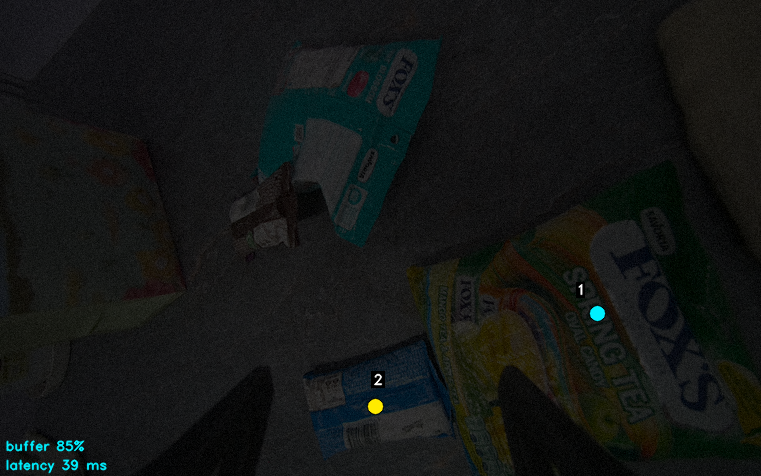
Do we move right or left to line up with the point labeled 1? Right.
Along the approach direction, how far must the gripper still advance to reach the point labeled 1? 0.038 m.
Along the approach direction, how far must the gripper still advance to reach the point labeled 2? 0.058 m.
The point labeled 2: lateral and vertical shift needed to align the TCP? Left by 0.005 m, down by 0.110 m.
